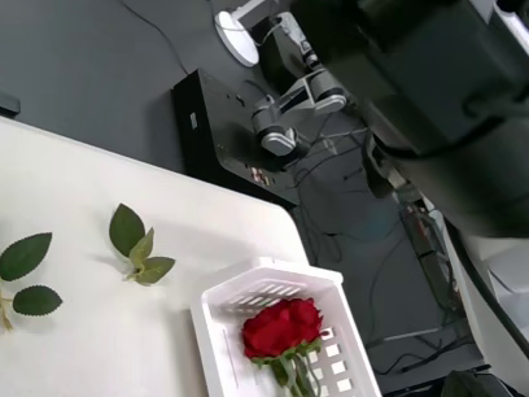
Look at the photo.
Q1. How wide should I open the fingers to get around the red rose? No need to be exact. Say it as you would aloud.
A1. Six centimetres.

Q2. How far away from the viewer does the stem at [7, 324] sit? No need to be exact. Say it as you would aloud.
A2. Forty-six centimetres.

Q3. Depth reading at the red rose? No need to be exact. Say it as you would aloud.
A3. Sixty-nine centimetres.

